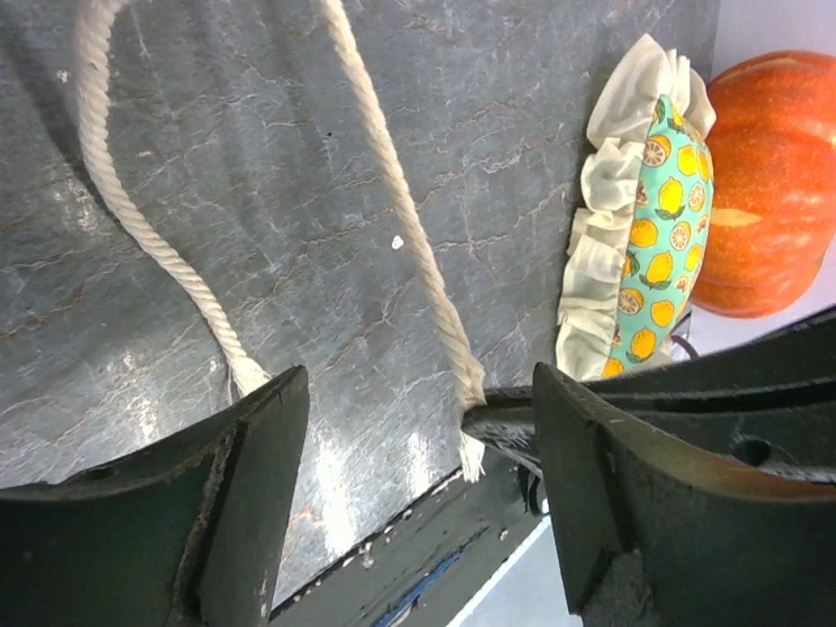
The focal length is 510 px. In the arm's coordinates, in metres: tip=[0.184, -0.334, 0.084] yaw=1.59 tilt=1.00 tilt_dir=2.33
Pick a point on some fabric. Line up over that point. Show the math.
Fabric: at (631, 131)
Spot straight below the gripper: (271, 332)
Gap right in the image ≈ 0.250 m
Gap up in the image ≈ 0.084 m
Image right, in the arm's axes = (cos(yaw), sin(yaw)) = (cos(1.59), sin(1.59)) = (-0.019, 1.000)
Image up, in the arm's axes = (-sin(yaw), cos(yaw)) = (-1.000, -0.019)
Move = gap right × image right + gap up × image up = 0.250 × (-0.019, 1.000) + 0.084 × (-1.000, -0.019) = (-0.089, 0.248) m
Target = tip + move = (0.184, -0.334) + (-0.089, 0.248) = (0.095, -0.086) m
Length of the move = √((-0.089)² + 0.248²) = 0.263 m
Lined up already (within 0.02 m)? 0.263 ≥ 0.02, so no
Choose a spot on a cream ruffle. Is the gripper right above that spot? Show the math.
Cream ruffle: at (648, 72)
Spot straight below the gripper: (271, 332)
Gap right in the image ≈ 0.257 m
Gap up in the image ≈ 0.120 m
Image right, in the arm's axes = (cos(yaw), sin(yaw)) = (cos(1.59), sin(1.59)) = (-0.019, 1.000)
Image up, in the arm's axes = (-sin(yaw), cos(yaw)) = (-1.000, -0.019)
Move = gap right × image right + gap up × image up = 0.257 × (-0.019, 1.000) + 0.120 × (-1.000, -0.019) = (-0.125, 0.255) m
Target = tip + move = (0.184, -0.334) + (-0.125, 0.255) = (0.059, -0.079) m
Length of the move = √((-0.125)² + 0.255²) = 0.284 m
Lined up (within 0.02 m)? 0.284 ≥ 0.02, so no
